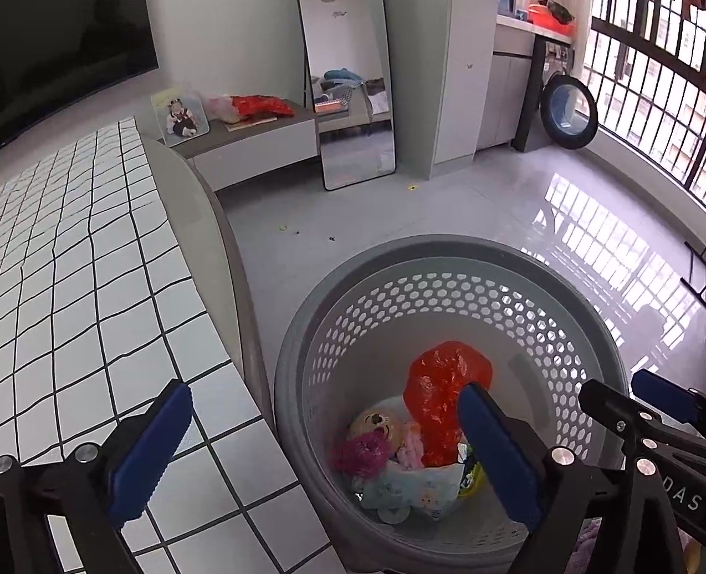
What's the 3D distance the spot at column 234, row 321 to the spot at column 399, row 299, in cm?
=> around 17 centimeters
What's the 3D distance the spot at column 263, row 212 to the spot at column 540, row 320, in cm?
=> around 133 centimeters
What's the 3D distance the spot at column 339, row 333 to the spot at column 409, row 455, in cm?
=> around 21 centimeters
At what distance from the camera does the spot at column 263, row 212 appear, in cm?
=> around 143 centimeters
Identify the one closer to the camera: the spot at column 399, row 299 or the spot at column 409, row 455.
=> the spot at column 399, row 299
